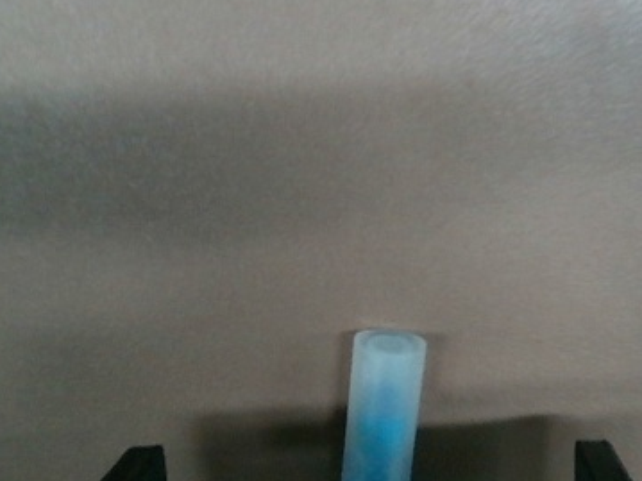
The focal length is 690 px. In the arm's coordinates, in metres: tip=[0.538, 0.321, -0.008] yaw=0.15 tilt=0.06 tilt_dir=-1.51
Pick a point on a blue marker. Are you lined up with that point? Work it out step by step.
Blue marker: pixel (387, 371)
Where the gripper would land: (371, 455)
Error right in the image ≈ 0.004 m
Error up in the image ≈ 0.028 m
Image right, in the arm's axes = (cos(yaw), sin(yaw)) = (cos(0.15), sin(0.15)) = (0.989, 0.149)
Image up, in the arm's axes = (-sin(yaw), cos(yaw)) = (-0.149, 0.989)
Move = error right × image right + error up × image up = 0.004 × (0.989, 0.149) + 0.028 × (-0.149, 0.989) = (0.000, 0.028) m
Goal = tip + move = (0.538, 0.321) + (0.000, 0.028) = (0.538, 0.349) m
Distance to move = √(0.000² + 0.028²) = 0.028 m
Lined up (within 0.02 m)? 0.028 ≥ 0.02, so no
